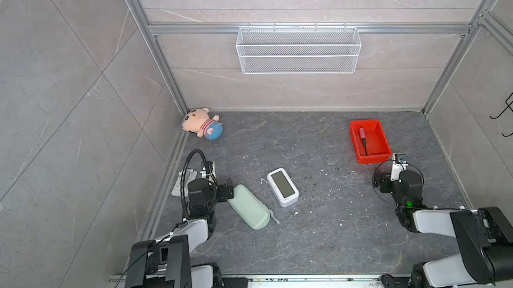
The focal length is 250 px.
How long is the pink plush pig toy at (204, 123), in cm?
18.4
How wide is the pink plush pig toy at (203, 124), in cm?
12.1
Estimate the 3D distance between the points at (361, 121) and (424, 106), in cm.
35.3
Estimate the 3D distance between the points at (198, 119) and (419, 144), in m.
0.968
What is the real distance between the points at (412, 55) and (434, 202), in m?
0.589
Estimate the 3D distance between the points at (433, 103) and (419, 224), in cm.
74.8
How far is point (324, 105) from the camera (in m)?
1.263
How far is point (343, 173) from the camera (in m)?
1.015
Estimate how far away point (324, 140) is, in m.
1.125
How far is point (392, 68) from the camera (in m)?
1.095
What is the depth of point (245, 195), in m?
0.905
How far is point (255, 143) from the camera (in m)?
1.116
